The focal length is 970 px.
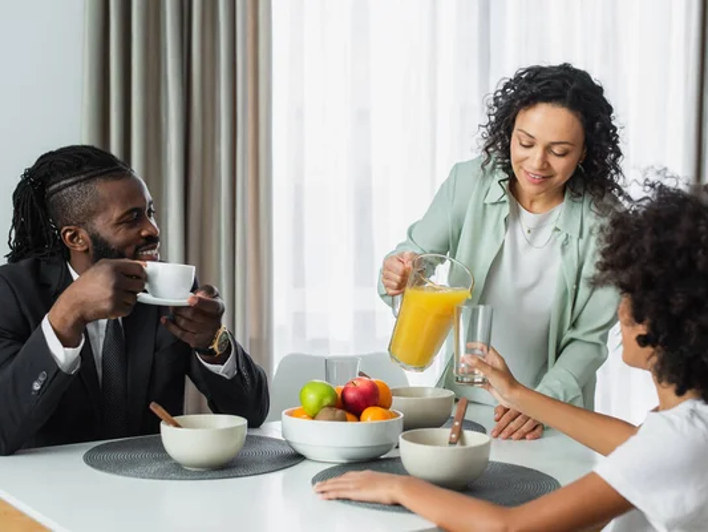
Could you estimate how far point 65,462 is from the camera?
1599mm

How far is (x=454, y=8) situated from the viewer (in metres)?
3.64

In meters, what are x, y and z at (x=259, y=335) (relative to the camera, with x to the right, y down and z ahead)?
(-0.31, 0.23, 3.16)

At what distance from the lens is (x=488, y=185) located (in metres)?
2.31

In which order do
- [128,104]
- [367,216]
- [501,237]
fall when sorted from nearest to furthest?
[501,237] → [128,104] → [367,216]

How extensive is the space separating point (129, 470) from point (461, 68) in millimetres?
2502

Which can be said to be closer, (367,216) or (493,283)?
(493,283)

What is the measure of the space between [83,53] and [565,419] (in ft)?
6.12

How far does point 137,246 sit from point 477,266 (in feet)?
2.70

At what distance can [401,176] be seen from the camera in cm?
352

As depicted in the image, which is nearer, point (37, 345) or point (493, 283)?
point (37, 345)

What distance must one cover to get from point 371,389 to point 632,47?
2770 mm

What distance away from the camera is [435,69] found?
3548 mm

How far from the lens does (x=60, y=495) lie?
1.40m

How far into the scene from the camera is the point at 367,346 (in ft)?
11.4

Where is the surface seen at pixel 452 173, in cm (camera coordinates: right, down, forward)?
(24, -23, 239)

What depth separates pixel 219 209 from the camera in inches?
121

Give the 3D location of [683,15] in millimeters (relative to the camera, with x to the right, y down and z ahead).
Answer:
(1366, -1038, 3988)

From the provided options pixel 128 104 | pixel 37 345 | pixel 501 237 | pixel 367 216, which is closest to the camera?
pixel 37 345

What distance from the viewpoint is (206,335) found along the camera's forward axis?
182 centimetres

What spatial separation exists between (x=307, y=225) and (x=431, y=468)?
2.01 meters

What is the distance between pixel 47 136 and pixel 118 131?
20cm
